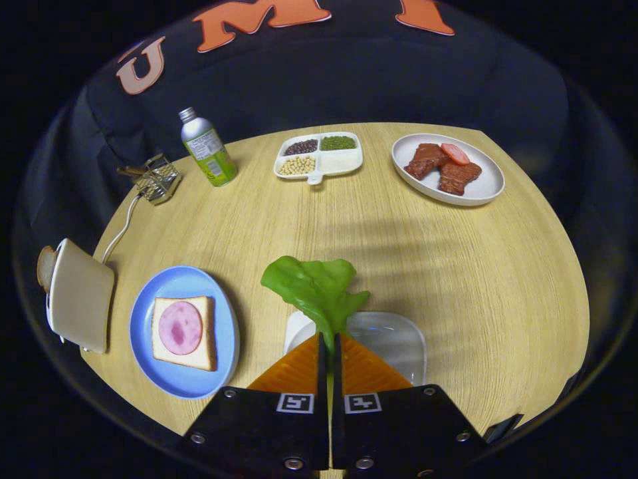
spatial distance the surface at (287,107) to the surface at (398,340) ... 64.3 centimeters
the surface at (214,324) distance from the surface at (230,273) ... 8.3 centimeters
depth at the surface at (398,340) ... 17.9 centimeters
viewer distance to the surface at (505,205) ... 25.4 centimeters
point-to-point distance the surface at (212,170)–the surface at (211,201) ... 7.0 centimeters
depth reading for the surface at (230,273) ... 27.3 centimeters
